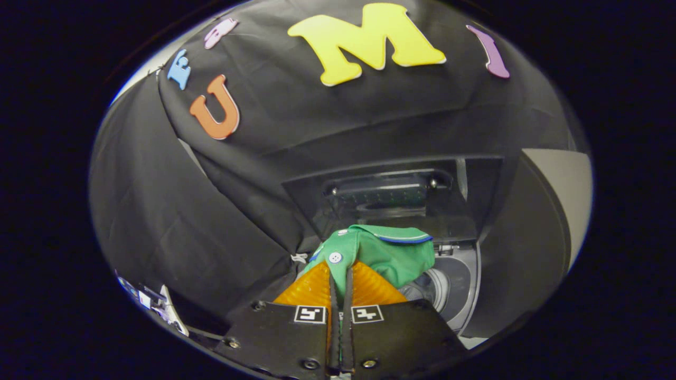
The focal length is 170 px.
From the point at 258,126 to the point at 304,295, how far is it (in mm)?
645

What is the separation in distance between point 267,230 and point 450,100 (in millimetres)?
1140

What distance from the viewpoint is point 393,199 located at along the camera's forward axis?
0.888ft

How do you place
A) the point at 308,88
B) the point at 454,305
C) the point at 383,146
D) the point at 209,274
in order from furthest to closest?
the point at 209,274
the point at 383,146
the point at 308,88
the point at 454,305

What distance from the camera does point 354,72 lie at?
354mm

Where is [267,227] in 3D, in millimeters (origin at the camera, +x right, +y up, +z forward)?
(-456, -215, 969)

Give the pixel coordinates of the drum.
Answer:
(431,287)

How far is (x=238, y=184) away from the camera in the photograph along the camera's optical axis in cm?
79.7

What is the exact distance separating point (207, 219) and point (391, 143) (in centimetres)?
96.0

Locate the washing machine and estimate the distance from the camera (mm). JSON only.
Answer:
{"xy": [467, 295], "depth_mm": 221}

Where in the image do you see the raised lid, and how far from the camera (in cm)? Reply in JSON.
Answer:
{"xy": [391, 198], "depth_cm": 27.0}

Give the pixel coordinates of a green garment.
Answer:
(391, 253)

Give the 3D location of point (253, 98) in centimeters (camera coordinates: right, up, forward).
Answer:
(-30.8, 39.0, 44.5)

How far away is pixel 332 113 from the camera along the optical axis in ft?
1.544

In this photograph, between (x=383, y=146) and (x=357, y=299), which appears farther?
(x=383, y=146)

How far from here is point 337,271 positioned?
115mm

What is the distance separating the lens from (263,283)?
0.936 m

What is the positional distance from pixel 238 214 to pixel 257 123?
57.8 cm

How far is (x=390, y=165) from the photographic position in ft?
0.766

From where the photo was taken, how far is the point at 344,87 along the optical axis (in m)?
0.401

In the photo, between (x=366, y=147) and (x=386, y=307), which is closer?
(x=386, y=307)
